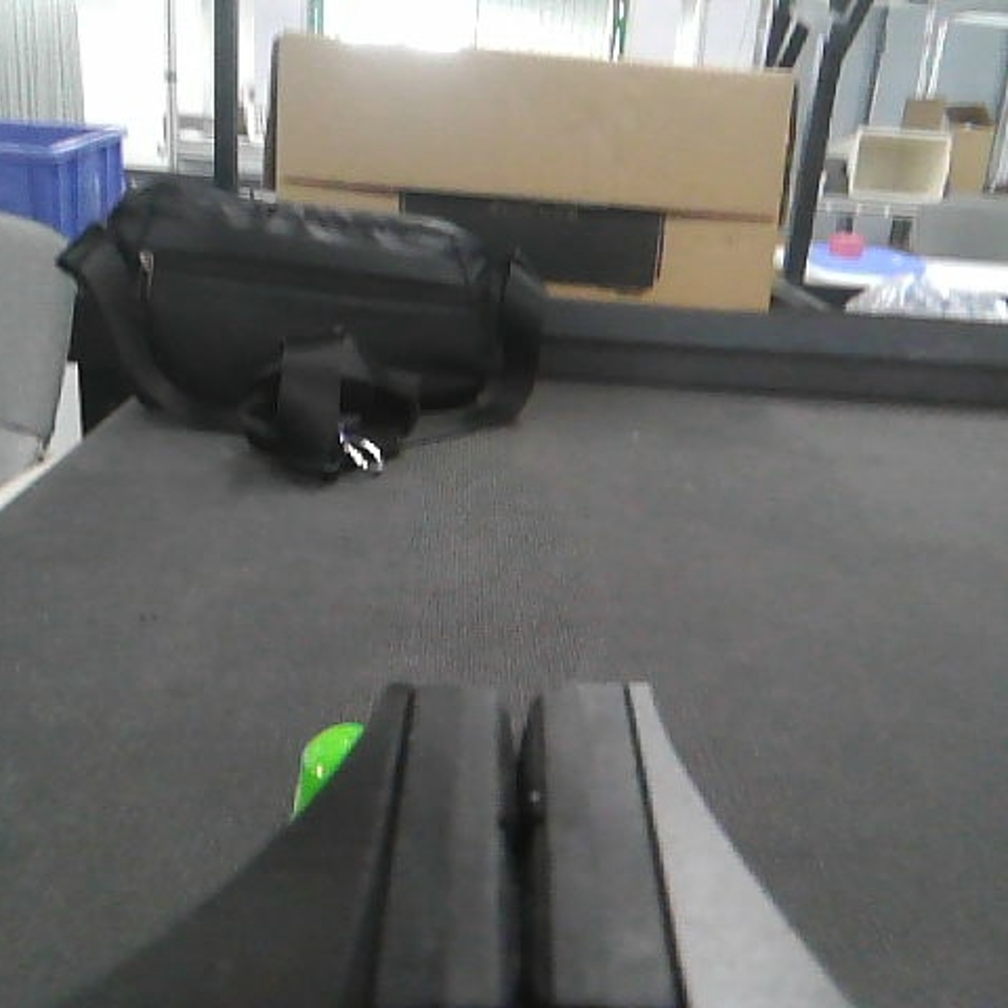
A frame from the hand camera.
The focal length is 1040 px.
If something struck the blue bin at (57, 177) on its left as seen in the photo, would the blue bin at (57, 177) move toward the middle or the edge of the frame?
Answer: the middle
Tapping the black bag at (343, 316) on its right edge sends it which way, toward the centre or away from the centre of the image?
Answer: away from the centre
